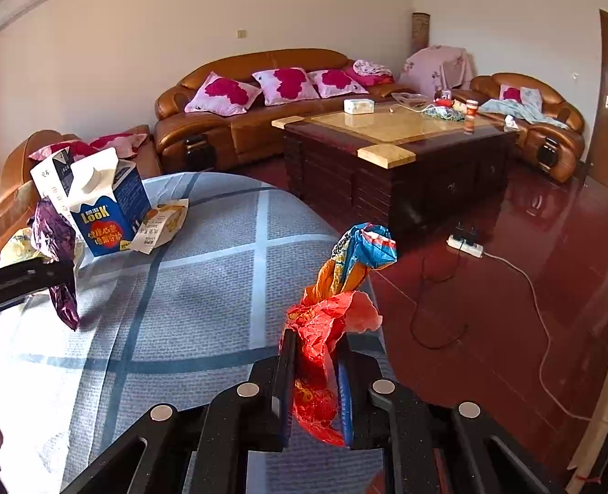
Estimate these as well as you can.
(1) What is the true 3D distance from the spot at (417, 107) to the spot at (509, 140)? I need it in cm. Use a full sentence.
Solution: The real-world distance between the spot at (417, 107) and the spot at (509, 140) is approximately 58.9 centimetres.
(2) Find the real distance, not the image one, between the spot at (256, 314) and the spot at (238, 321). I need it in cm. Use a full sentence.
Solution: As the crow flies, the spot at (256, 314) to the spot at (238, 321) is 1.3 centimetres.
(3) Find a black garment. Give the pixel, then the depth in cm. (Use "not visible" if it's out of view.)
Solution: not visible
